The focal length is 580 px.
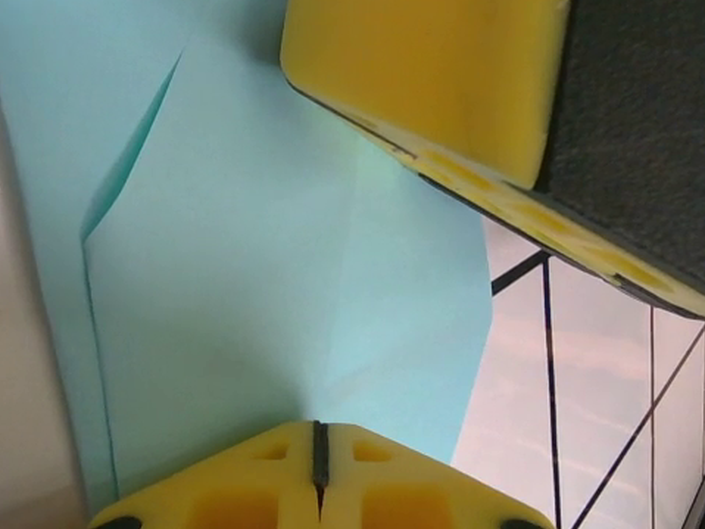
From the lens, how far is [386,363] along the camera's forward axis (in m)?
0.116

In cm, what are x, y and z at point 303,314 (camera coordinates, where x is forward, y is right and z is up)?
(9.7, -0.8, -0.8)

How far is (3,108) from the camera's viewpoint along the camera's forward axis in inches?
2.34

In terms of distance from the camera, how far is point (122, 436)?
0.074 metres

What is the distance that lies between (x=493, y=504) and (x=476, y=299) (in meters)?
0.075

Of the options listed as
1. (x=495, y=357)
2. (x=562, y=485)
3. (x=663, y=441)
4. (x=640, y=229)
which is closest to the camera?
(x=640, y=229)

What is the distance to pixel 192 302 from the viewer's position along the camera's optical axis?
8.0 centimetres

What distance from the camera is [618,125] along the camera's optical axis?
5.4 cm

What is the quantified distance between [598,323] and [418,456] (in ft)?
0.474

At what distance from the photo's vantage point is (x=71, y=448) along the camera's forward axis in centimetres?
6.9

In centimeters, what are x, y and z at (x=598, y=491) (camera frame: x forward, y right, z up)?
(22.1, 8.9, -8.2)

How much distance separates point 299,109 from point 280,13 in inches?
0.58

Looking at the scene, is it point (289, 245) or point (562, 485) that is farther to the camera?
point (562, 485)

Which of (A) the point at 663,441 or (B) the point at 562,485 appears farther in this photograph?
(A) the point at 663,441

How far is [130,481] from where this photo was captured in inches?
2.98

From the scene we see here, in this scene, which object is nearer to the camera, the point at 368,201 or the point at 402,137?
the point at 402,137

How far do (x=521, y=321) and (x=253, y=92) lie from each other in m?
0.104

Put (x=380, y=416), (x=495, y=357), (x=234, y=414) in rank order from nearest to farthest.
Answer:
(x=234, y=414) < (x=380, y=416) < (x=495, y=357)

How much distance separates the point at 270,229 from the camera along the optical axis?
0.295 ft

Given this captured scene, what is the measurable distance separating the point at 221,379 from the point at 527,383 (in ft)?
0.348

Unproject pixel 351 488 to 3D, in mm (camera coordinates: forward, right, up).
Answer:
(72, 0, -27)

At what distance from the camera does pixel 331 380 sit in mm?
104

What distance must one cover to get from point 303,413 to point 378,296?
0.087 feet
